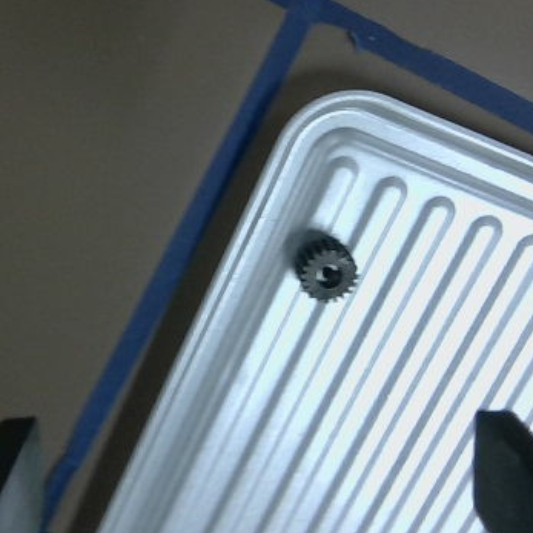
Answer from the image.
the ribbed silvery tray at (427,420) lateral displacement from the gripper axis - Right by 7.9 cm
the ribbed silvery tray at (427,420) forward distance from tips along the gripper's axis - 12.1 cm
